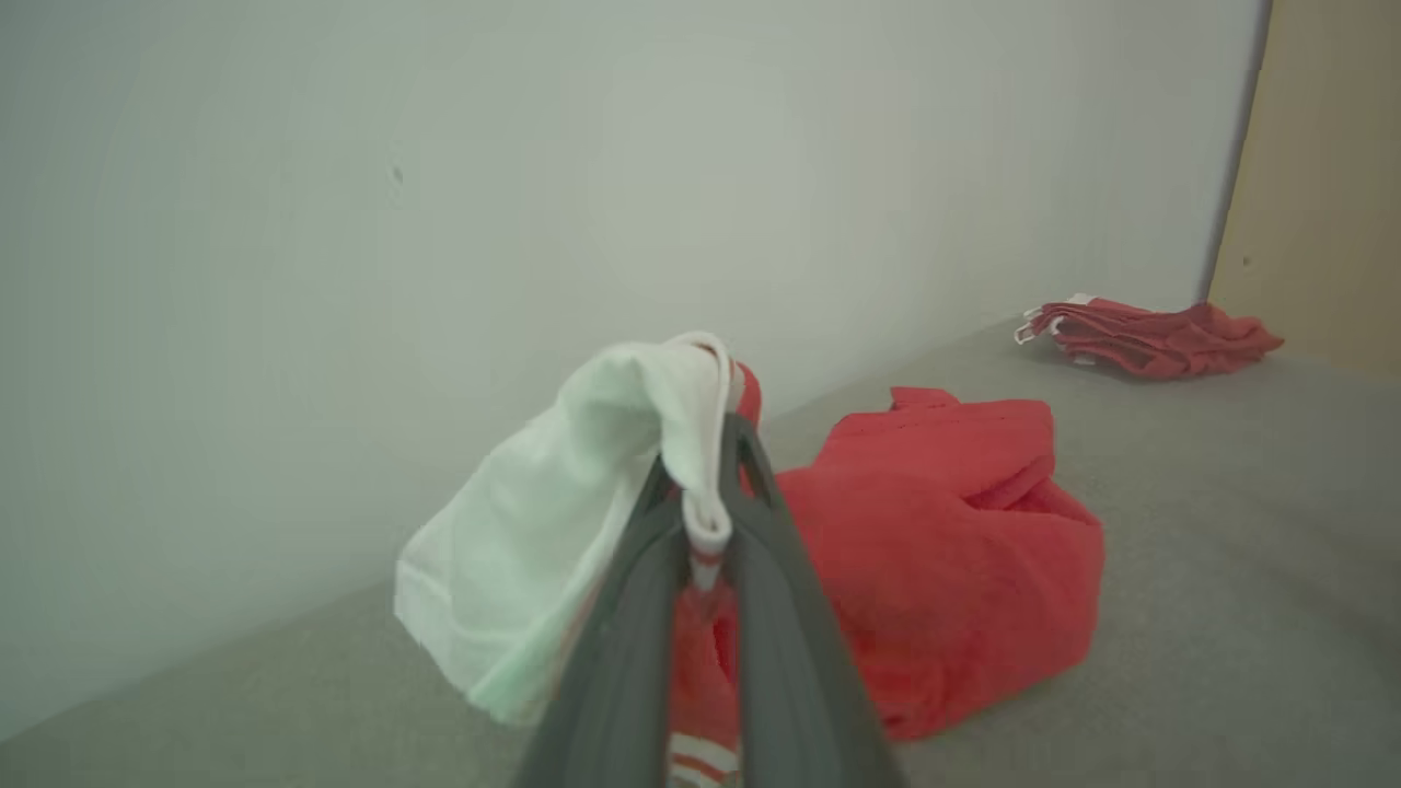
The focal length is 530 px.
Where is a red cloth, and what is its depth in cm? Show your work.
Location: (1165, 346)
Endpoints: (1152, 378), (1155, 312)
Size in the image = √((1155 - 1152)² + (378 - 312)²) = 66 px
Real size ≈ 5.2 cm
Depth = focal length · real size / size in the image = 530 · 5.2 / 66 = 41.8 cm
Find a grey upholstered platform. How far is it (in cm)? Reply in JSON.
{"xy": [1232, 691], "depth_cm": 20.1}
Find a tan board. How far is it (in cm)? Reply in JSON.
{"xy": [1282, 253], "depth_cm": 96.5}
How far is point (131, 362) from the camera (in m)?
0.367
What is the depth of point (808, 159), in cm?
57.1
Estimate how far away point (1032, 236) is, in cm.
78.3
